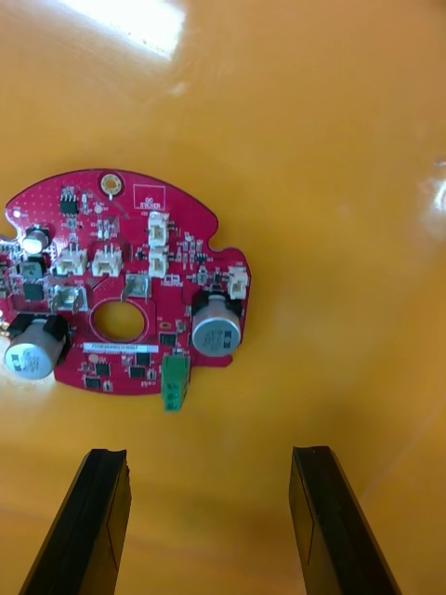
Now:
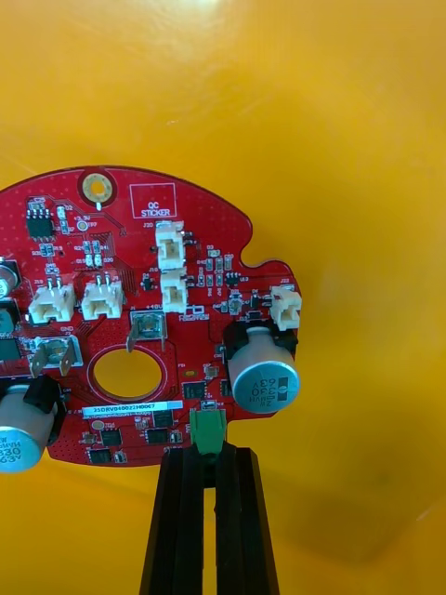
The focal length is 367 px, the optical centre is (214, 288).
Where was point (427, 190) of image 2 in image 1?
[301, 243]
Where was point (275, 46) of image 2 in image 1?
[164, 140]
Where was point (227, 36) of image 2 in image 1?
[126, 134]
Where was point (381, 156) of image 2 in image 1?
[260, 219]
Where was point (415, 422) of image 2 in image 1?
[327, 438]
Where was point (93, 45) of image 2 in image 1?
[18, 142]
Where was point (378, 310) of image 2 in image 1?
[278, 343]
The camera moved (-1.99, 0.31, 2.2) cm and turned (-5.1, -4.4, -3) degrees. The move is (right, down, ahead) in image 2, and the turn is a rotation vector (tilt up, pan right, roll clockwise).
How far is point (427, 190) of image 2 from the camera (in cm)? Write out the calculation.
In image 1: (301, 243)
Lens distortion: small
Corrected for the turn = (301, 243) rotated by (5.1, 4.4, 3) degrees = (336, 214)
Shift in x = 336 − 427 = -91 px
Pixels from centre = 336 − 214 = 122 px
Depth = (focal length × move right − pixels from centre × move ahead) ÷ shift = (367 × (-1.99) − 122 × 2.2) ÷ (-91) = (-730.33 − 268.4) ÷ (-91) = -998.73 ÷ (-91) = 11.0 cm
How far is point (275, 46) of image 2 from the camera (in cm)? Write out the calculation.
In image 1: (164, 140)
Lens distortion: small
Corrected for the turn = (164, 140) rotated by (5.1, 4.4, 3) degrees = (200, 100)
Shift in x = 200 − 275 = -75 px
Pixels from centre = 200 − 214 = -14 px
Depth = (focal length × move right − pixels from centre × move ahead) ÷ shift = (367 × (-1.99) − (-14) × 2.2) ÷ (-75) = (-730.33 − (-30.8)) ÷ (-75) = -699.53 ÷ (-75) = 9.3 cm
